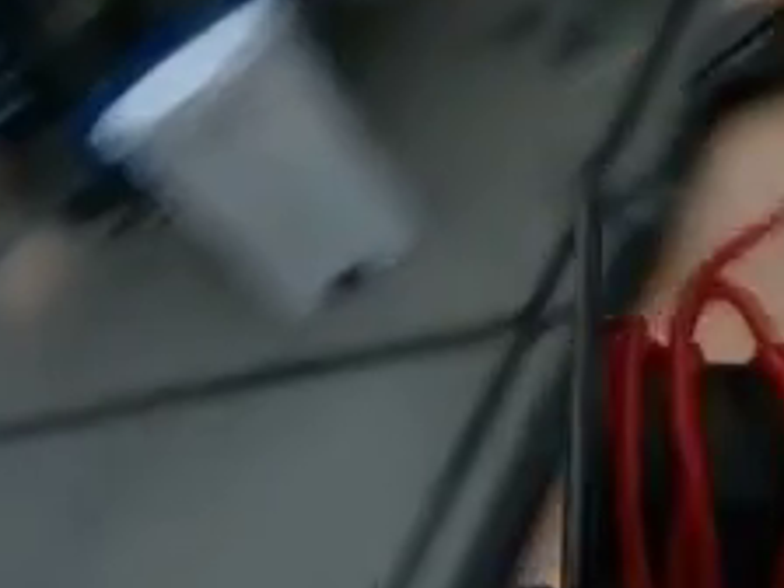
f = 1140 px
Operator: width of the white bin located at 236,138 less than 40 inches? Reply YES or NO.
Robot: YES.
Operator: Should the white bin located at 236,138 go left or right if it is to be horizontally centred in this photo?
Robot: Right.
